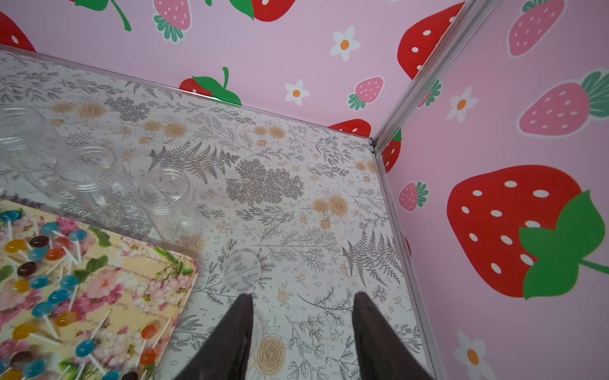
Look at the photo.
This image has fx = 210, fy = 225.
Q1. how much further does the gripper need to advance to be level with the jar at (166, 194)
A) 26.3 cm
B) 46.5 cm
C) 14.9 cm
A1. C) 14.9 cm

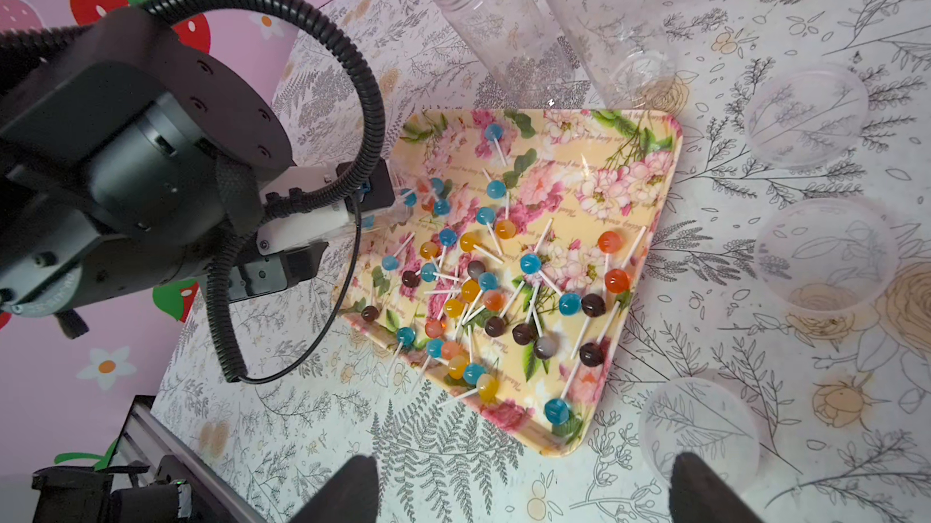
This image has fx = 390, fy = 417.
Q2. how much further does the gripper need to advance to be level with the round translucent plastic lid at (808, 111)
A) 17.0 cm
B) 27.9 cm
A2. A) 17.0 cm

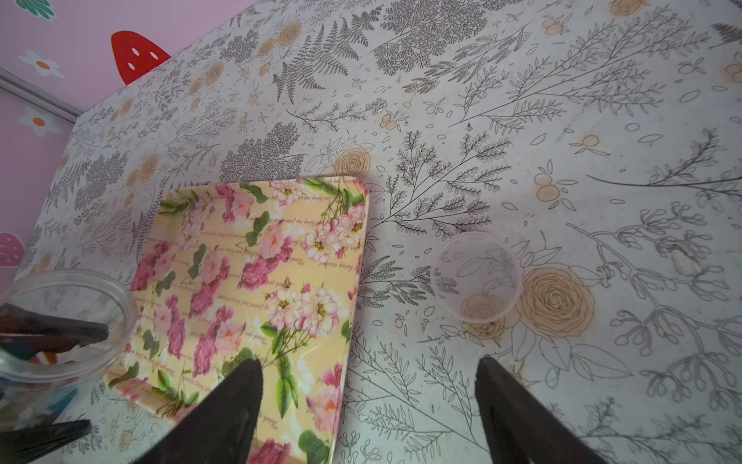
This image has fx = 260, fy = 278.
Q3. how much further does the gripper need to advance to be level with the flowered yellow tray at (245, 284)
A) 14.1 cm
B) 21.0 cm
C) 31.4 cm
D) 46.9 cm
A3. A) 14.1 cm

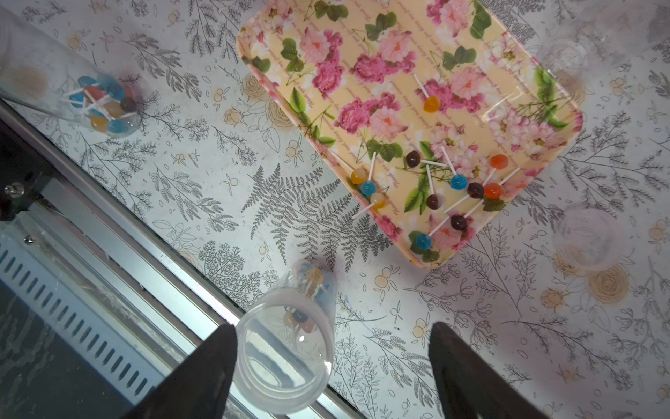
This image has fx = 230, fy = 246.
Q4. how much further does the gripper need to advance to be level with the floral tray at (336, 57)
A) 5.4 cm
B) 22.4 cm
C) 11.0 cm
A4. B) 22.4 cm

